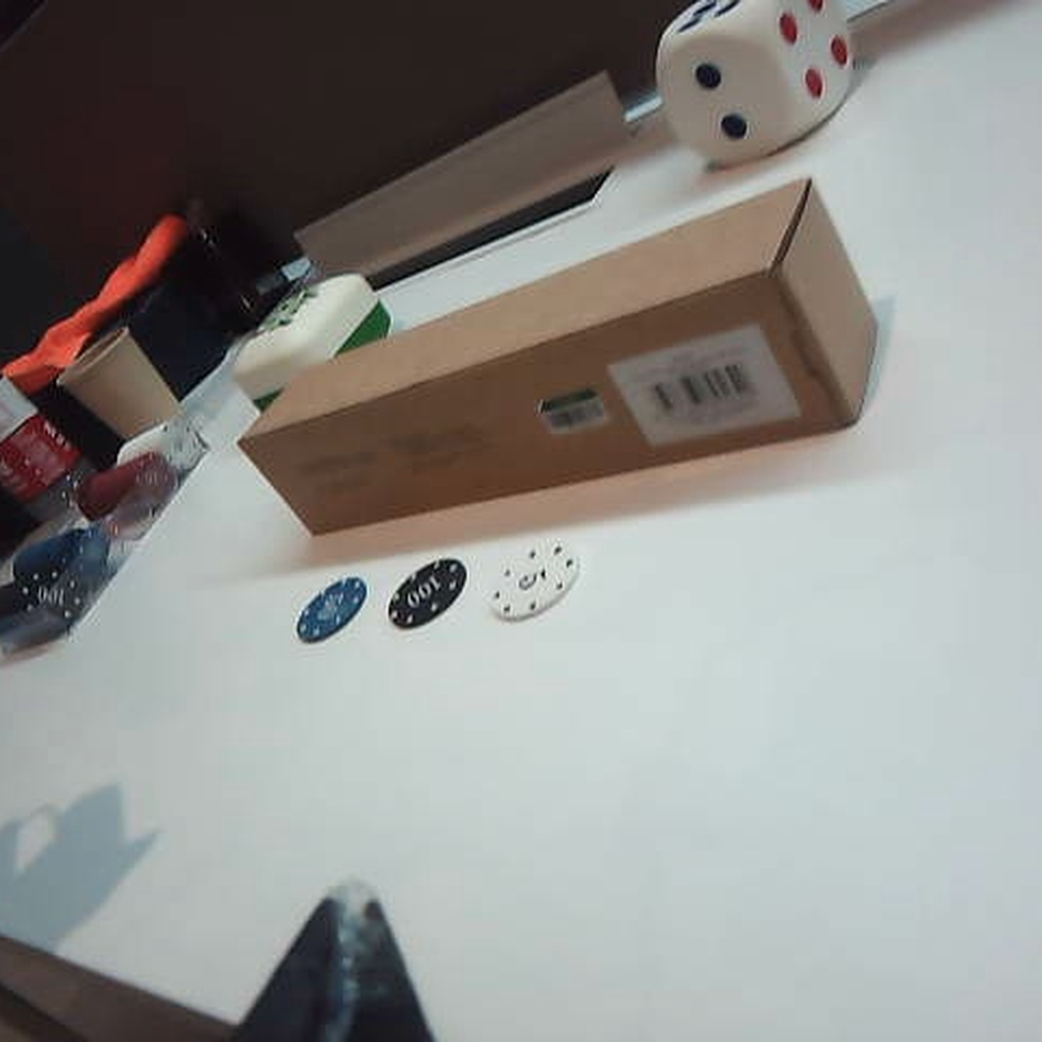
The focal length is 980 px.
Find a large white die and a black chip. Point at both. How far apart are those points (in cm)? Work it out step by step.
Large white die: at (754, 72), depth ≈ 53.7 cm
Black chip: at (430, 593), depth ≈ 41.4 cm
Gap across the image ≈ 32.3 cm
Depth gap = 53.7 - 41.4 = 12.3 cm
Straight-line distance = sqrt(gap across the image^2 + depth gap^2) = sqrt(32.3^2 + 12.3^2) = 34.6 cm
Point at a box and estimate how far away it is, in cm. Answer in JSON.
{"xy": [558, 370], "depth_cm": 38.0}
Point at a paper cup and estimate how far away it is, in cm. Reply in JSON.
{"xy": [126, 378], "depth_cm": 83.1}
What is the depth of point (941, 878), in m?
0.210
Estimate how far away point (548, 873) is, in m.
0.270
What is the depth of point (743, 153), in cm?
57.4
